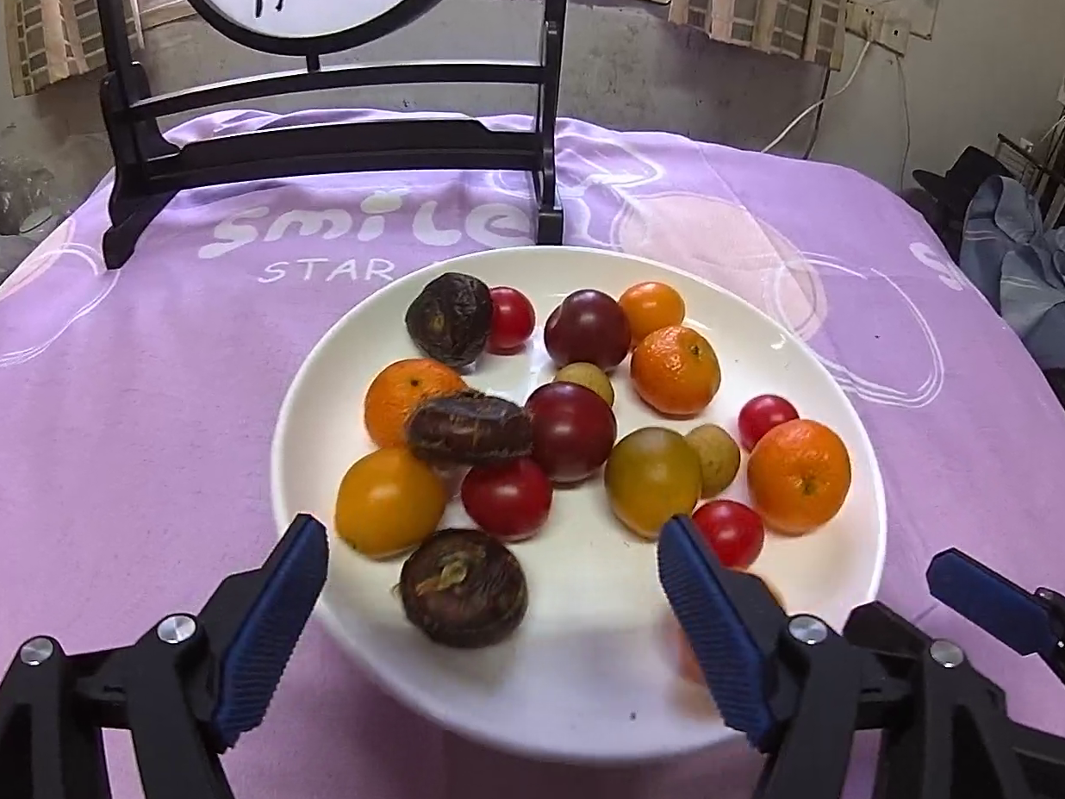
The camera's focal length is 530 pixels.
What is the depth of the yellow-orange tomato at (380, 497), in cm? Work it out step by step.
Physical size ~ 3.4 cm
Opposite edges: (350, 468), (422, 539)
Size in pixels = sqrt((422 - 350)**2 + (539 - 468)**2) = 101 px
Depth = focal length * physical size / size in pixels = 530 * 3.4 / 101 = 17.8 cm
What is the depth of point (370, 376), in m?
0.242
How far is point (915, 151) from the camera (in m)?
0.866
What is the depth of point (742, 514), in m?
0.176
